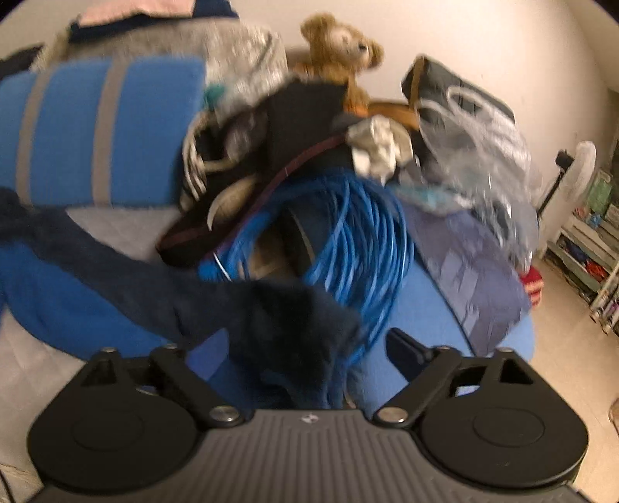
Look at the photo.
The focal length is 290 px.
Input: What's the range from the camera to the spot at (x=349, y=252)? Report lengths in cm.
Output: It's roughly 29.7 centimetres from the lens.
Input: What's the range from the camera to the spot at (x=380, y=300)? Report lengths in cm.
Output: It's roughly 27.8 centimetres from the lens.
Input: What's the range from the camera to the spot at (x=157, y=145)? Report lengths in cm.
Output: It's roughly 48.4 centimetres from the lens.
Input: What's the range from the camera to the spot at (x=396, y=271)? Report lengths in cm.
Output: It's roughly 29.3 centimetres from the lens.
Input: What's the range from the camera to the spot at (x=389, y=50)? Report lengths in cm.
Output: It's roughly 78.6 centimetres from the lens.
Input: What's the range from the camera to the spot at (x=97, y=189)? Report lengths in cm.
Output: It's roughly 46.2 centimetres from the lens.
